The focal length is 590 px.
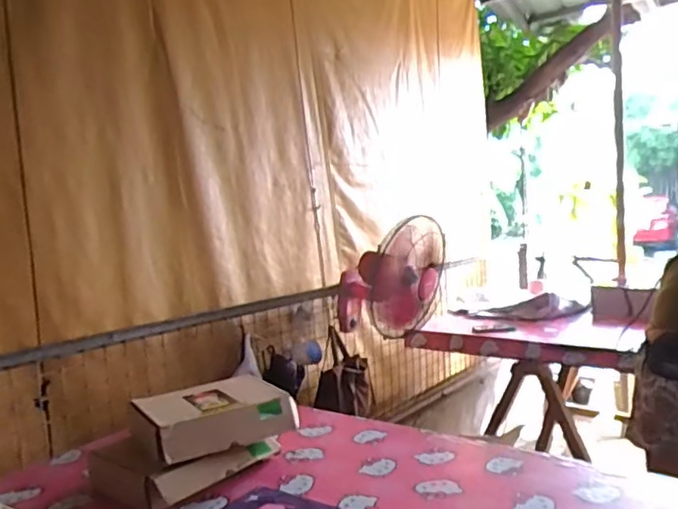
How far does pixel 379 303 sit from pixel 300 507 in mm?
1221

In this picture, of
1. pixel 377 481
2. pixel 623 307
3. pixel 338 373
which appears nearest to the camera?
pixel 377 481

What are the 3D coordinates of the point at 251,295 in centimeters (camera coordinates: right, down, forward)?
(-28.8, 13.6, 196.3)

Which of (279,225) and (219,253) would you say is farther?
(279,225)

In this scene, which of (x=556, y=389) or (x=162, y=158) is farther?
(x=556, y=389)

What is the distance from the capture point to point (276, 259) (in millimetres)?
2080

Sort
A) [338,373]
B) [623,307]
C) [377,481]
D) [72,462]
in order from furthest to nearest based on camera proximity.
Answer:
1. [623,307]
2. [338,373]
3. [72,462]
4. [377,481]

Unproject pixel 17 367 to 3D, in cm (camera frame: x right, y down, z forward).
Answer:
(-72.3, 25.4, 136.2)

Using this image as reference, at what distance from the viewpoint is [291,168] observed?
2197 mm

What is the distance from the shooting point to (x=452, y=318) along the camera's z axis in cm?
262.9

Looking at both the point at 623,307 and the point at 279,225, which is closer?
the point at 279,225

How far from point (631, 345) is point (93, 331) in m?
1.60

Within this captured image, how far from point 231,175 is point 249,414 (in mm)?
1016

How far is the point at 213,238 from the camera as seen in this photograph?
1.86 m

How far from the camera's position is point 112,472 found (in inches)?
46.19

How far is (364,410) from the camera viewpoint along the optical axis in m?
2.07

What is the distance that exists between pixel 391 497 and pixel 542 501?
26.4 cm

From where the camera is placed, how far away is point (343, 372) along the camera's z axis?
2040 millimetres

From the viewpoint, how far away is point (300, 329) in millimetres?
2056

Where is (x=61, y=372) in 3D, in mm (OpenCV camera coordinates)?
(-658, 280, 1435)

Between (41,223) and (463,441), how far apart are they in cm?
111.3

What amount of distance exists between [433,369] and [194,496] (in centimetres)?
178.7

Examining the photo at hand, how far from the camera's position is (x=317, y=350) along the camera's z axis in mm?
2037
